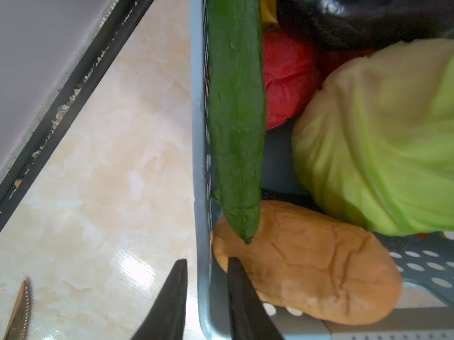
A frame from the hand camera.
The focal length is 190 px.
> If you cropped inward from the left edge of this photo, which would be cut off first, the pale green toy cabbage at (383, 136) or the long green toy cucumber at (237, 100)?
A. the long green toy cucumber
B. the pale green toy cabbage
A
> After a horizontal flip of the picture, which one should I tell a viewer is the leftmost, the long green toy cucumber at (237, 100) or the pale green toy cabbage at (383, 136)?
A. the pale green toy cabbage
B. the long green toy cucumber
A
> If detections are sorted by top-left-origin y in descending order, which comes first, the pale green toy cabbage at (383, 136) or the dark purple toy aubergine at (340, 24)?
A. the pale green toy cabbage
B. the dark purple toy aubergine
A
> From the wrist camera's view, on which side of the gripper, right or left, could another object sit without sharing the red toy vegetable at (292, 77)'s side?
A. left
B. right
A
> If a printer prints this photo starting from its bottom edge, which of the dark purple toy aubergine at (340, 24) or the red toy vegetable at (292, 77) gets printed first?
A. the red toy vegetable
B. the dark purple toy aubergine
A
